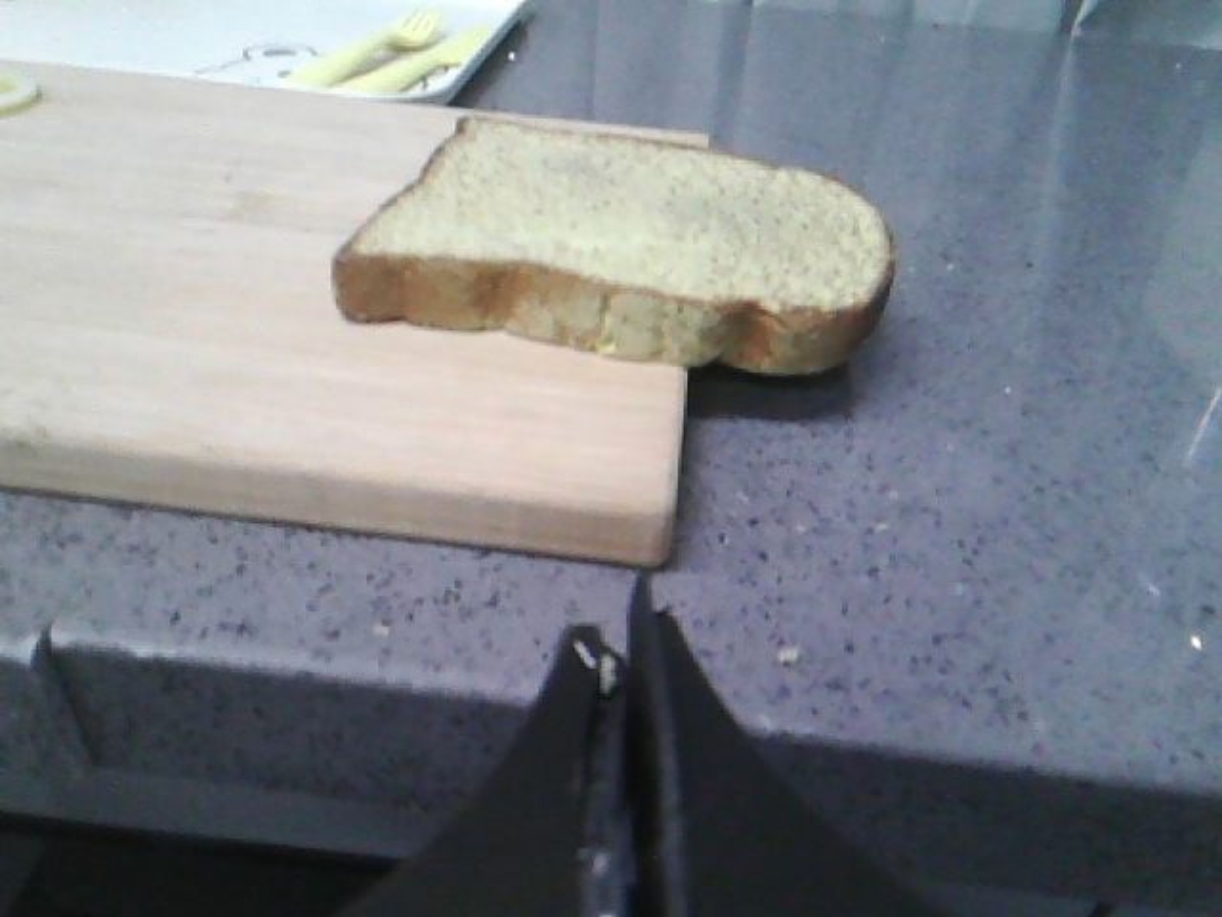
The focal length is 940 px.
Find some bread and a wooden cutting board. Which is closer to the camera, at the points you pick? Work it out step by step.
Bread: pixel (621, 247), depth ~ 25.6 cm
Wooden cutting board: pixel (184, 367), depth ~ 22.6 cm
Compare the depths: 22.6 < 25.6
Answer: wooden cutting board
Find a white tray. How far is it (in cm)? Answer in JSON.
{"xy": [249, 42], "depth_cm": 49.8}
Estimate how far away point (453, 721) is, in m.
0.177
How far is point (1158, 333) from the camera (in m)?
0.309
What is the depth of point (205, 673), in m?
0.177
